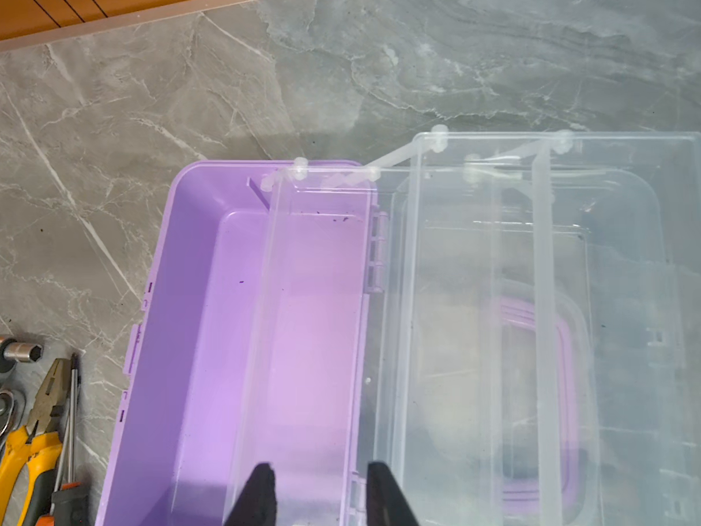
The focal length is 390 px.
Query: Tell me how far into the scene point (x=254, y=67) sits, measured from the camera. I need it in cm. Answer in JSON.
Result: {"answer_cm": 39.5}
Query: Tell me how far into the scene point (x=88, y=286) sits, measured from the camera. I need it in cm. Answer in JSON.
Result: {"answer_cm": 35.6}
Query: Tell me how far into the scene point (x=628, y=304) sits, measured from the camera. I need it in cm. Answer in JSON.
Result: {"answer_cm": 28.9}
Query: Tell me how far into the scene point (x=616, y=98) sits, measured from the camera. I need it in cm. Answer in JSON.
Result: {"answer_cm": 33.1}
Query: Tell me how far into the scene point (x=630, y=69) sits, measured from the camera. I need it in cm. Answer in JSON.
Result: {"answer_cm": 33.6}
Query: Tell me how far into the scene point (x=261, y=255) sits, measured from the camera. I need it in cm. Answer in JSON.
Result: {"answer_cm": 33.5}
